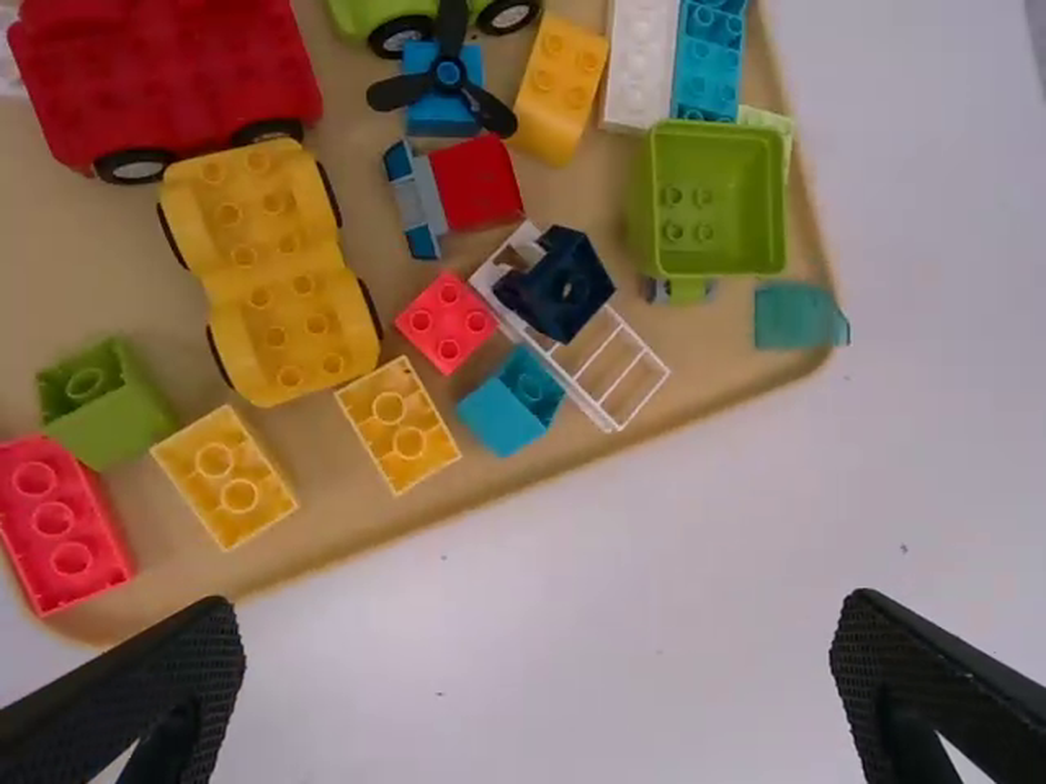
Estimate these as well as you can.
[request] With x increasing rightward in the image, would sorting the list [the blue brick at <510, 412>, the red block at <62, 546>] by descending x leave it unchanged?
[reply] Yes
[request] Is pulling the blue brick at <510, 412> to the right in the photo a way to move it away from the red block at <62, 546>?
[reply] Yes
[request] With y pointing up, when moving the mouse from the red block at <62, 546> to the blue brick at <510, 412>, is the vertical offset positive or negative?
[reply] Positive
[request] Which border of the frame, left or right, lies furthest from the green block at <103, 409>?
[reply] Right
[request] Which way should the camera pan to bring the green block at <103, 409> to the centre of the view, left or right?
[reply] Left
